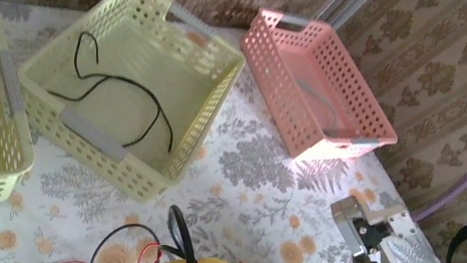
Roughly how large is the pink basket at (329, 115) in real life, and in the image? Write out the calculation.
True span ≈ 30.0 cm
Opposite edges: (282, 13), (348, 156)
Span in pixels = √((348 − 282)² + (156 − 13)²) = 157 px
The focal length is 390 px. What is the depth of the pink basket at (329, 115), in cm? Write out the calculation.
Distance = focal length × true span ÷ span in pixels = 390 × 30.0 ÷ 157 = 74.5 cm
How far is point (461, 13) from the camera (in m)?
0.719
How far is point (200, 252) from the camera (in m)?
0.488
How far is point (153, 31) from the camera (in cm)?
64.5
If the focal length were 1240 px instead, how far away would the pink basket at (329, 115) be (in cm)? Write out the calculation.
Distance = focal length × true span ÷ span in pixels = 1240 × 30.0 ÷ 157 = 236.9 cm
